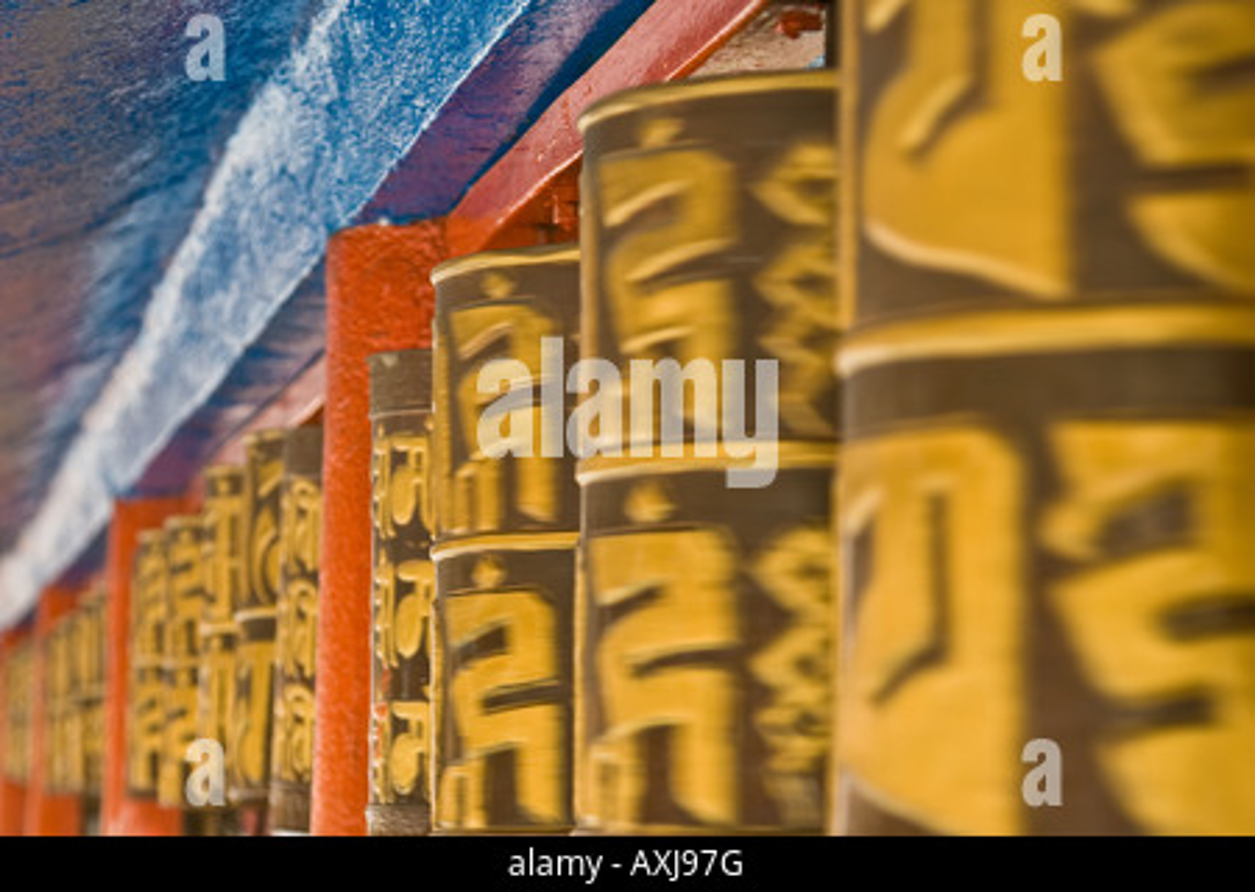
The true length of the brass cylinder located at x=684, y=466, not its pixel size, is 29 centimetres.
